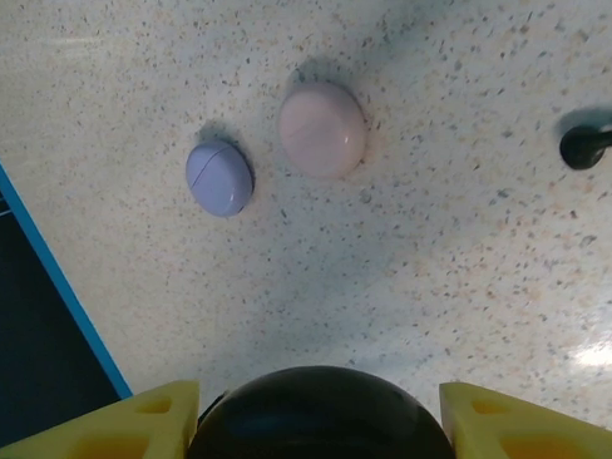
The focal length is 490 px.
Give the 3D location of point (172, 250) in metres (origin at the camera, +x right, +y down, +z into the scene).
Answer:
(-0.110, 0.017, 0.408)

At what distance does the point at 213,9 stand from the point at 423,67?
13.5cm

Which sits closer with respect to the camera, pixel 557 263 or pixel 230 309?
pixel 557 263

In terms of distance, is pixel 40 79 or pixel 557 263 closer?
pixel 557 263

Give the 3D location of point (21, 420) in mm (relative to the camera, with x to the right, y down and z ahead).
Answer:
(-337, 227, 585)

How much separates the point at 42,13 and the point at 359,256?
33.3cm

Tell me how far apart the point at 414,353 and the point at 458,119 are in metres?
0.14

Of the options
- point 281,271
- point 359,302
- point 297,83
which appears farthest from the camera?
point 281,271

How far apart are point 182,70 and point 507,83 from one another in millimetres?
206

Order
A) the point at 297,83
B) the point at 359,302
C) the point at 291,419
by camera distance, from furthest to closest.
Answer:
1. the point at 359,302
2. the point at 297,83
3. the point at 291,419

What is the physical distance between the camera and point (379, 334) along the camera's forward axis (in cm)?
29.2

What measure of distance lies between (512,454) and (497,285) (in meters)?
0.18

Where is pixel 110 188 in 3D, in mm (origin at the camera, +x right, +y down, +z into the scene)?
(-172, -36, 434)

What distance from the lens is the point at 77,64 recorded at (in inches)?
15.49

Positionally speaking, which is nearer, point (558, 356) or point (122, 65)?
point (558, 356)

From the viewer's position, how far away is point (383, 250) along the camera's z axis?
10.49 inches

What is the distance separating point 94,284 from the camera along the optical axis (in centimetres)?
54.0

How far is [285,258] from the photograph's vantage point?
0.32 m

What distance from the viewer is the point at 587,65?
0.17 meters

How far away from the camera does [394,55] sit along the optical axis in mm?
220

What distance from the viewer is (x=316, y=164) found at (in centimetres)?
24.9

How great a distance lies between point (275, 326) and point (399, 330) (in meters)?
0.11

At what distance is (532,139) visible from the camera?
0.642ft
